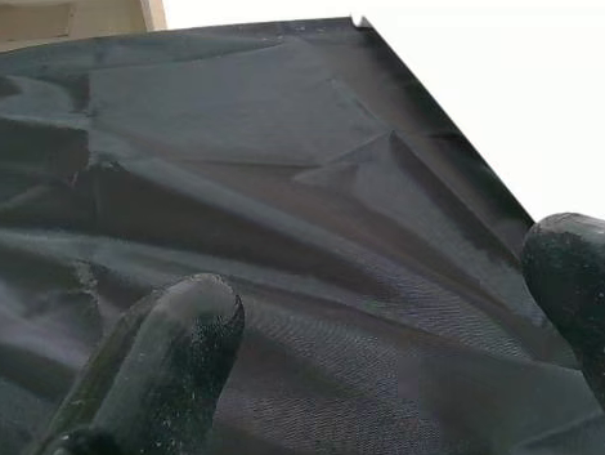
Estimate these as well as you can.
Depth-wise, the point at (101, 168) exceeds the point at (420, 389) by 18cm.
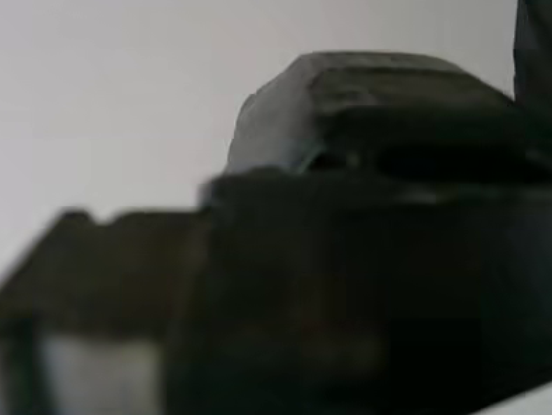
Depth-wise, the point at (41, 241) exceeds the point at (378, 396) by 5cm.
